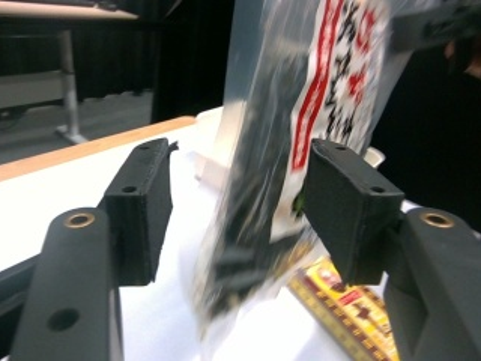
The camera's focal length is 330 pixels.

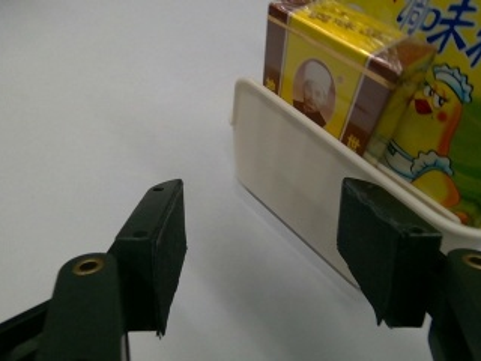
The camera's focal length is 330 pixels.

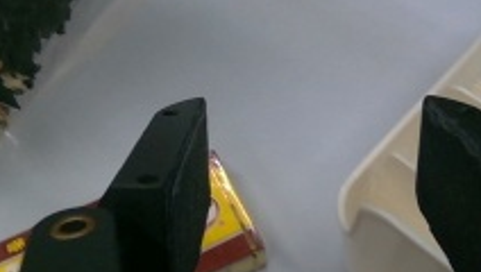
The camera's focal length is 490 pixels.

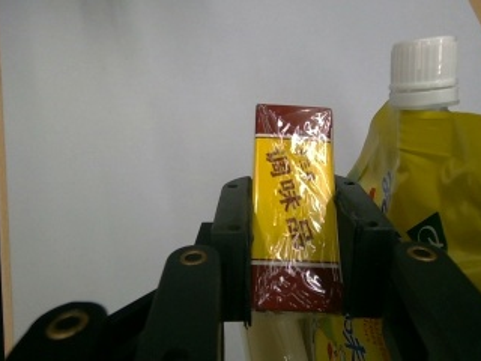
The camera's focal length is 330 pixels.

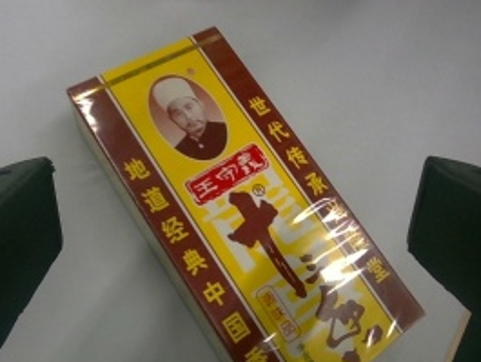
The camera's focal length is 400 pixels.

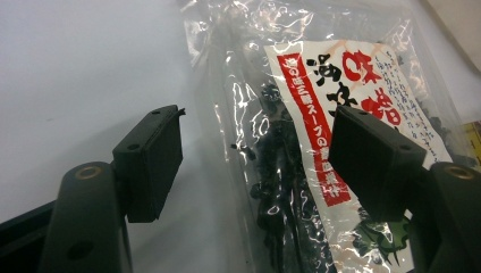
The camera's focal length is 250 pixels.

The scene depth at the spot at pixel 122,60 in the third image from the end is 12.3 in.
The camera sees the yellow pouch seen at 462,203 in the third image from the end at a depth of 3.6 in.
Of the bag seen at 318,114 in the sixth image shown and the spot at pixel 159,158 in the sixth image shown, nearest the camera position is the spot at pixel 159,158 in the sixth image shown.
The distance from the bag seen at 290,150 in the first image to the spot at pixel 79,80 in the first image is 97.6 in.
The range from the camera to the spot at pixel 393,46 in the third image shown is 12.5 in.
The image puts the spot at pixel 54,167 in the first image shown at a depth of 17.4 in.
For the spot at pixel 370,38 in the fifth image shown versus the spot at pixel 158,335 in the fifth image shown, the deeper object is the spot at pixel 370,38 in the fifth image shown.
